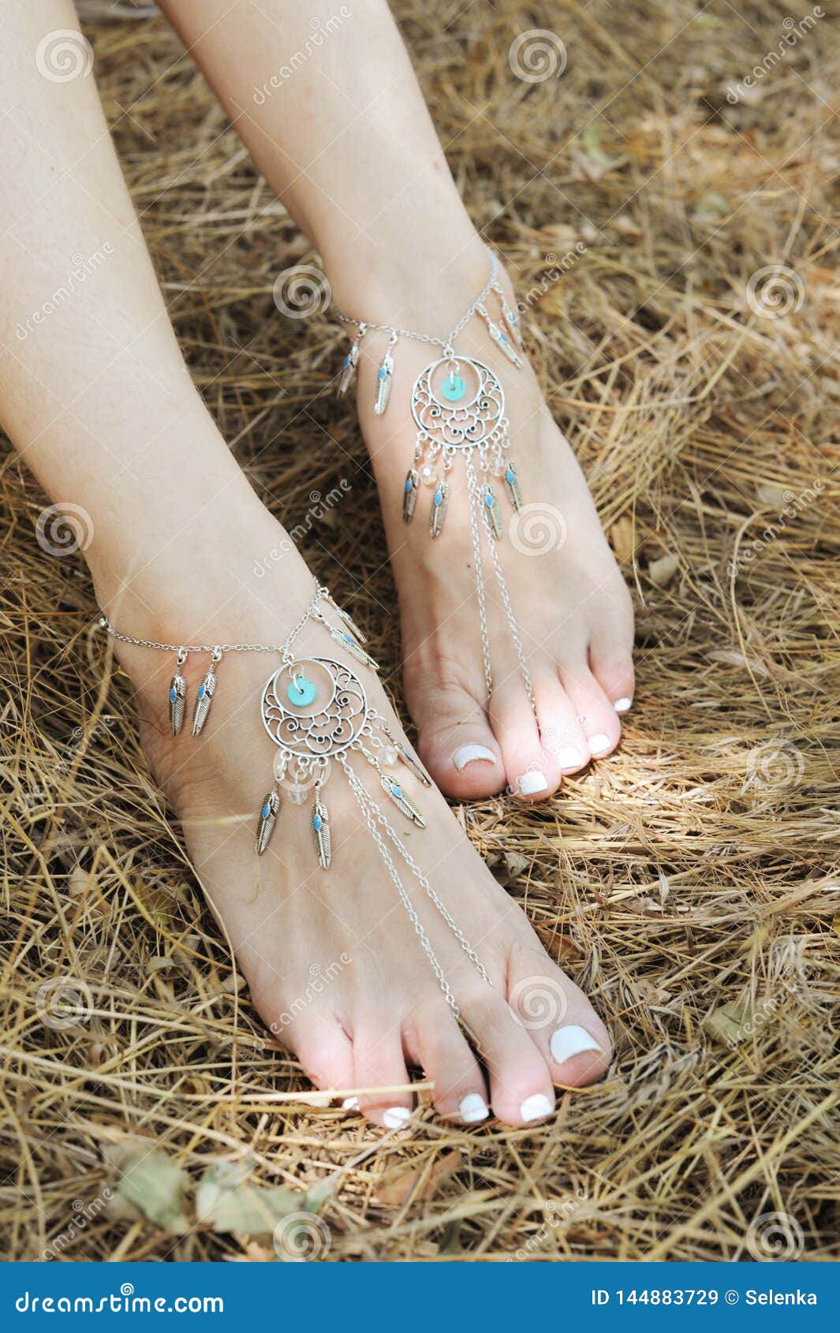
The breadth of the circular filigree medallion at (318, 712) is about 0.029 meters.
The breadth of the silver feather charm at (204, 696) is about 0.004 meters.
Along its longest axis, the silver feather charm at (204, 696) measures 0.024 meters.
